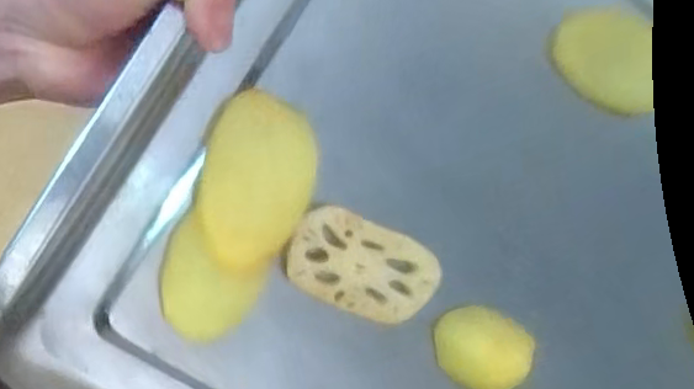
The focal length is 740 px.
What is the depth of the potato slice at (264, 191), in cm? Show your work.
Edges: (276, 97), (235, 271)
Real size: about 8.4 cm
Size in the image = sqrt((276 - 235)^2 + (271 - 97)^2) = 179 px
Distance = focal length * real size / size in the image = 740 * 8.4 / 179 = 34.7 cm
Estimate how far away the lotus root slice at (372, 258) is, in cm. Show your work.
Edges: (292, 236), (432, 298)
Real size: about 7.5 cm
Size in the image = sqrt((432 - 292)^2 + (298 - 236)^2) = 153 px
Distance = focal length * real size / size in the image = 740 * 7.5 / 153 = 36.3 cm
